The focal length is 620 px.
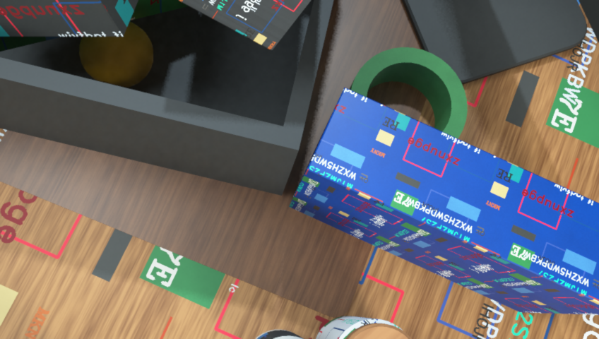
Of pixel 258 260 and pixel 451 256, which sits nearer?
pixel 451 256

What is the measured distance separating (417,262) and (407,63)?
0.580ft

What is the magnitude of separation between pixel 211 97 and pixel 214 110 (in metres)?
0.180

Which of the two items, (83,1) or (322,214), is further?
(322,214)

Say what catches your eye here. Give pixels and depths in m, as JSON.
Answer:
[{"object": "box", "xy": [453, 209], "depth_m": 0.405}]

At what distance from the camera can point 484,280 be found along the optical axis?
48.9 centimetres

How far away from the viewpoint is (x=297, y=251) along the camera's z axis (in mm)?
549

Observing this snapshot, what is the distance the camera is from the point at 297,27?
59.2 cm

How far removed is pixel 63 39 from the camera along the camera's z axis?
0.568 m

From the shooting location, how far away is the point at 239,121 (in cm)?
39.4

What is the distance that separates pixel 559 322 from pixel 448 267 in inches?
5.56

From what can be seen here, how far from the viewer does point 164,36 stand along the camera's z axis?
57.7 cm

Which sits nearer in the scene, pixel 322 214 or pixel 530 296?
pixel 530 296

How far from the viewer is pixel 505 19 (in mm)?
606

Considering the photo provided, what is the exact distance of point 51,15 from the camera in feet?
1.286

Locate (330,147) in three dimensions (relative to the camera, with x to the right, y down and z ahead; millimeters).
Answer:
(20, -14, 406)

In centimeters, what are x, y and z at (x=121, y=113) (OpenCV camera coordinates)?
(-11.7, -3.7, 40.3)

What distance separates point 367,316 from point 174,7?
1.044 ft
